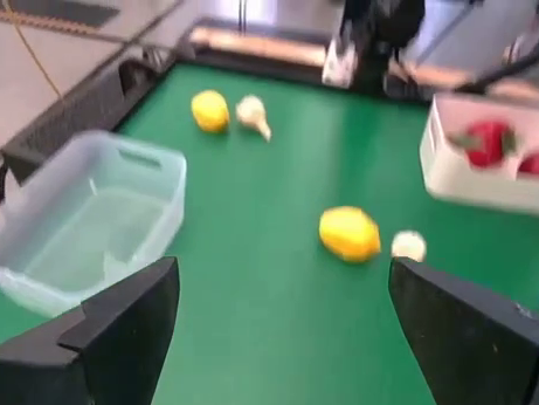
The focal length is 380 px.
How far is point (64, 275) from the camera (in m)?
0.405
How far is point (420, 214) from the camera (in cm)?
49.6
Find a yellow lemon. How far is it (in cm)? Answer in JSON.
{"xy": [208, 101], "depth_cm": 58.6}
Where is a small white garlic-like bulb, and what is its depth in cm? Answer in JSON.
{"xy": [408, 244], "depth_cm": 42.4}
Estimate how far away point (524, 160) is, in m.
0.497
